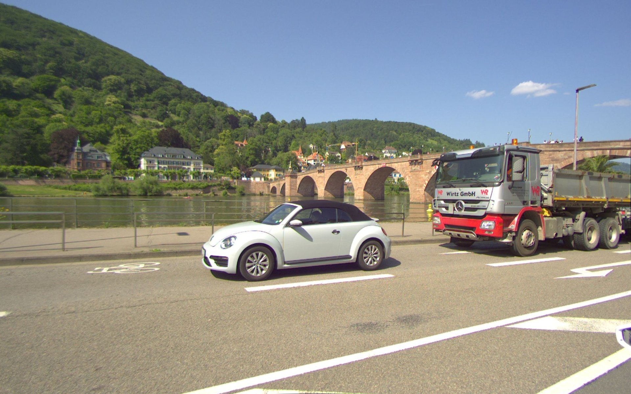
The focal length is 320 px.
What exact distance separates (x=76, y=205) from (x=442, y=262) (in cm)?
1248

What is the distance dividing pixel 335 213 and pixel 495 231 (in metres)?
4.41

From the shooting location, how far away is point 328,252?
665 centimetres

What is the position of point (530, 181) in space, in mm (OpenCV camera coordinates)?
(6146, -498, 9348)

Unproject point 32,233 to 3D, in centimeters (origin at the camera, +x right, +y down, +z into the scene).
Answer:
(-879, 102, 997)

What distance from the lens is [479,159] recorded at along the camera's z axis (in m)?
11.2

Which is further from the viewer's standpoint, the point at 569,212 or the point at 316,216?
the point at 569,212

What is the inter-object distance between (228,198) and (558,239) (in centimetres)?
1378

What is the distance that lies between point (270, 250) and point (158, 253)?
12.2 feet

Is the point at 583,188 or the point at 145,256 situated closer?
the point at 145,256

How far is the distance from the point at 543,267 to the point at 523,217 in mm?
2368

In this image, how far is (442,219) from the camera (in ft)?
33.8

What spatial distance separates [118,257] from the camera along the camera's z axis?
25.3 feet

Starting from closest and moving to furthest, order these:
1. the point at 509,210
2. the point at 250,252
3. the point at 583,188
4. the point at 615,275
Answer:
the point at 250,252, the point at 615,275, the point at 509,210, the point at 583,188

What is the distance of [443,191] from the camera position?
10298 millimetres

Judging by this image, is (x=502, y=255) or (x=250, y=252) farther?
(x=502, y=255)

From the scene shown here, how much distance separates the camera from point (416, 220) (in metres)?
18.4

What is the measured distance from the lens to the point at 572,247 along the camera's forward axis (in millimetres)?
10828

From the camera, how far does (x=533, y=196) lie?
9.37m

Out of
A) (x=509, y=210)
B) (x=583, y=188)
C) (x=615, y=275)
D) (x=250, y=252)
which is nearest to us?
(x=250, y=252)

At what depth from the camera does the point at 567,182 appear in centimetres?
1016

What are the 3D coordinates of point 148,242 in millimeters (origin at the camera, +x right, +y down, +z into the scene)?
(-4751, 1162, 9064)

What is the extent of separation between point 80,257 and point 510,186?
36.2 feet
